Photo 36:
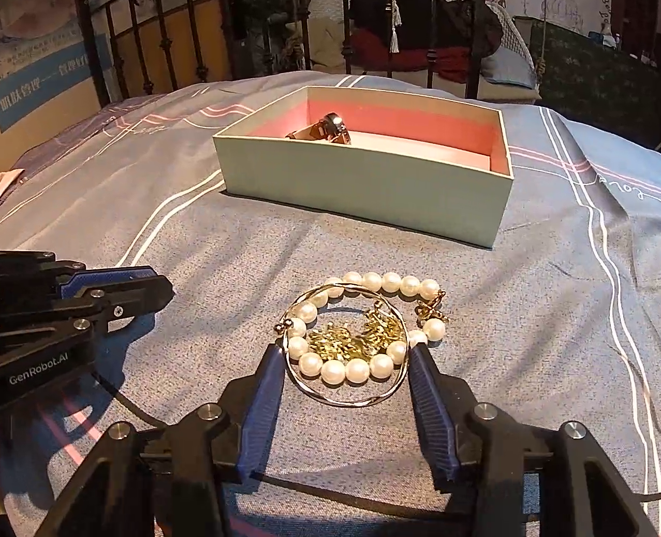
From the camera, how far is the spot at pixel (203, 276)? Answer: About 16.5 cm.
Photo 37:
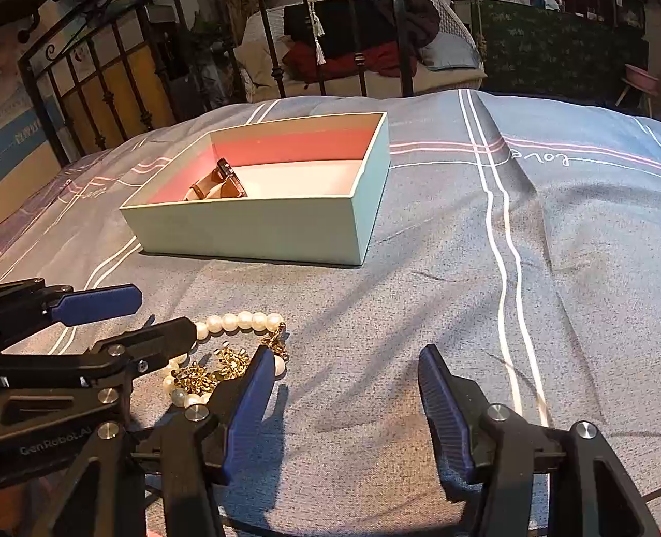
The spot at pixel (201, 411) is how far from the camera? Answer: About 7.6 cm.
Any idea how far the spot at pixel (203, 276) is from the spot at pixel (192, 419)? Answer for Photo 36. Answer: About 10.2 cm.
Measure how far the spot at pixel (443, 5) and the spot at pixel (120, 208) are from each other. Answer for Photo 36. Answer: About 168.2 cm.
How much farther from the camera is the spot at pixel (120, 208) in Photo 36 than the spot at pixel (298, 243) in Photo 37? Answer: 3.3 cm.
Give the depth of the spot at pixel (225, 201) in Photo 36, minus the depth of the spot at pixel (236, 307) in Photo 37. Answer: 4.3 cm.
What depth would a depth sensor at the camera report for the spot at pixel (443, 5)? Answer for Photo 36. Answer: About 109.7 cm.
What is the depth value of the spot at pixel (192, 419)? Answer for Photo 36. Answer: About 7.4 cm.
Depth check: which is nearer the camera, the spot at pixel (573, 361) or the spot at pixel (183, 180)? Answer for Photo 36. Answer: The spot at pixel (573, 361).
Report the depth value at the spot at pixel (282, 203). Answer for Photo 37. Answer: About 17.2 cm.
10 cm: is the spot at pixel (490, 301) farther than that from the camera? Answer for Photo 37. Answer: Yes.
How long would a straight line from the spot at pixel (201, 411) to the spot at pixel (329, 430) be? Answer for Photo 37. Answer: About 5.8 cm.
